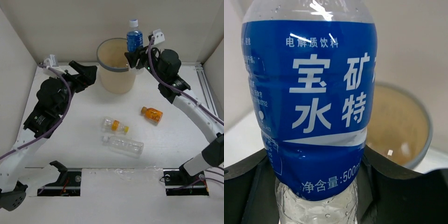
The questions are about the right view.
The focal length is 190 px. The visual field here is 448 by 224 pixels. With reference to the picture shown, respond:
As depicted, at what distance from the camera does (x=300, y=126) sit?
0.070 metres

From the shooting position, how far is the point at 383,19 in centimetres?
42.6

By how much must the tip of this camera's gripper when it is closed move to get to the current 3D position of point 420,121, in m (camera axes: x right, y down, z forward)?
(0.180, -0.001, 0.222)

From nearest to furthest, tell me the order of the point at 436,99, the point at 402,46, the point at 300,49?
the point at 300,49, the point at 402,46, the point at 436,99

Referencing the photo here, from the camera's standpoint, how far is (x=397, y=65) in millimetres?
483

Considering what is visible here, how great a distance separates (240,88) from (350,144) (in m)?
0.785

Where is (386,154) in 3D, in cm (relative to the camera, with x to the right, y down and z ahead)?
(12.6, 10.7, 47.1)

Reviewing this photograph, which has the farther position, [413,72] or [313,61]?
[413,72]

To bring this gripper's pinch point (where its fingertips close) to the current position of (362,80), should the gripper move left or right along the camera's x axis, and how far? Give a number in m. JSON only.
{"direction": "right", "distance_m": 0.024}

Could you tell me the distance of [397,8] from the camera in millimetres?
397

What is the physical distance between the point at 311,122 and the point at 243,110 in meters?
0.815

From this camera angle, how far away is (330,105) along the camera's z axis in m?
0.069

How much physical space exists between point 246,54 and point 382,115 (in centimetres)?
45.5

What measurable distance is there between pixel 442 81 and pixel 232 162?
67.5 centimetres

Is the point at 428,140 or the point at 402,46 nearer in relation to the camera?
the point at 428,140

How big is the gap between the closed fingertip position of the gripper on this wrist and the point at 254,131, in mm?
635

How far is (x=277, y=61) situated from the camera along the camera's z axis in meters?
0.062

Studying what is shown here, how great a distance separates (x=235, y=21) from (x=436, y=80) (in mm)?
696

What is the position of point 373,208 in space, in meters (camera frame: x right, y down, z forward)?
(0.014, 0.036, 0.069)

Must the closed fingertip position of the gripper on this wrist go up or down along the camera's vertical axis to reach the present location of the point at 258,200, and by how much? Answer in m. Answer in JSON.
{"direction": "down", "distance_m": 0.017}

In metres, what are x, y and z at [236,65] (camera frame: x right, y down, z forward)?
(-0.393, -0.182, 0.706)

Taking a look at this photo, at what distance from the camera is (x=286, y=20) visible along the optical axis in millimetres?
59

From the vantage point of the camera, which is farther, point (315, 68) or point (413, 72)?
point (413, 72)

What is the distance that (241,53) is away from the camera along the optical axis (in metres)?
0.707

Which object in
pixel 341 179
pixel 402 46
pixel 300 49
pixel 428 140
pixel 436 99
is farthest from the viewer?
pixel 436 99

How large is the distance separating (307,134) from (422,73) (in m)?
0.459

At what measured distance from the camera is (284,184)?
92 mm
